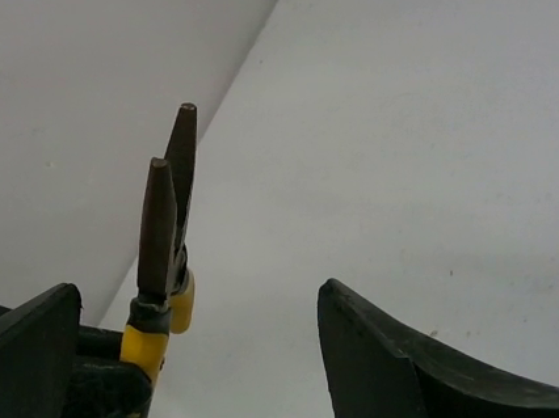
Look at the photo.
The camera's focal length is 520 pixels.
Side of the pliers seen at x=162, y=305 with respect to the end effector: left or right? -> left
